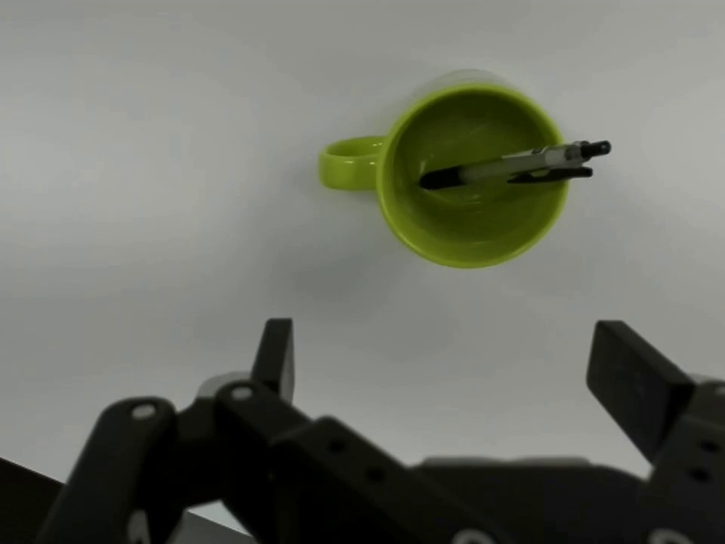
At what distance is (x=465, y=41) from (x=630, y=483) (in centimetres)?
28.2

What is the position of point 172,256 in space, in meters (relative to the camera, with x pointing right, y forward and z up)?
(-0.141, 0.405, 0.011)

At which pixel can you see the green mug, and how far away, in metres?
(471, 245), 0.278 metres

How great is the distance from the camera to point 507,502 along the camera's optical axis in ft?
0.29

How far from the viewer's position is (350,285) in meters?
0.39

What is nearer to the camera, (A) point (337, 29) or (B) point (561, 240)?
(A) point (337, 29)

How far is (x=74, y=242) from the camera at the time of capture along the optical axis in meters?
0.41

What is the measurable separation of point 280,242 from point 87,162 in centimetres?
14.7

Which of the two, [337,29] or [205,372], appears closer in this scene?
[337,29]

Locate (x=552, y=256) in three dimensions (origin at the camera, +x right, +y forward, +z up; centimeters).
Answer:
(12.3, 36.6, 1.0)

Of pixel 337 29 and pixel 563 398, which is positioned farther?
pixel 563 398

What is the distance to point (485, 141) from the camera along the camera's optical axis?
32.0 centimetres

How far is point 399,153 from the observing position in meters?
0.31

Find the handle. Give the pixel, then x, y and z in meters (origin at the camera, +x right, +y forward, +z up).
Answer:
[348, 174], at (-0.007, 0.269, 0.047)

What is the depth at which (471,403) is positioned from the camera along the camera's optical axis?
16.57 inches

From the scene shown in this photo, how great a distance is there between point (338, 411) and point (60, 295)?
0.789ft

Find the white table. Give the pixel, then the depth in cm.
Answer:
(81, 227), 40.6 cm

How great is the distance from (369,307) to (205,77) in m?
0.19

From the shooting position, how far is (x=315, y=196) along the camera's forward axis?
0.37 metres

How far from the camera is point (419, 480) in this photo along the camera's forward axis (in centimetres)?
8.2
